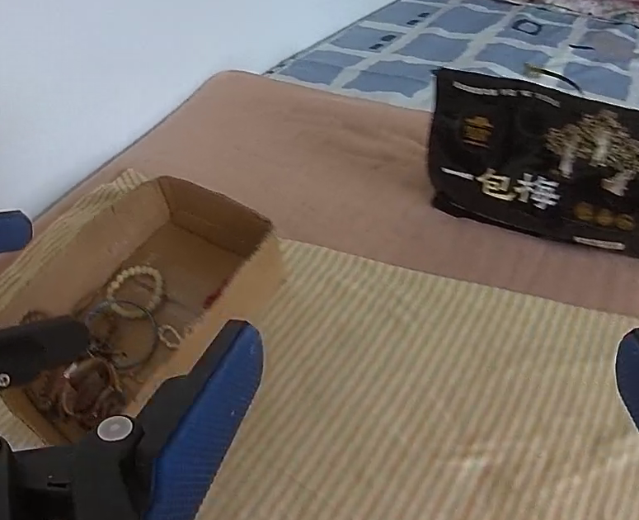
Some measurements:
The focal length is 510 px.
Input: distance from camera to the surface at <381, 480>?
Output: 31.7 cm
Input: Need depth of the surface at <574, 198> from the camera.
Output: 41.0 cm
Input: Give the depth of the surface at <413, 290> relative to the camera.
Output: 43.0 cm
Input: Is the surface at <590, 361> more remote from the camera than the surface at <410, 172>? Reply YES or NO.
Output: NO
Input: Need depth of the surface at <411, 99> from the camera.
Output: 68.7 cm
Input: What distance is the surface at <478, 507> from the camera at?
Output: 29.1 cm
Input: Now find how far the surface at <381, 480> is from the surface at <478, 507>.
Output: 6.6 cm
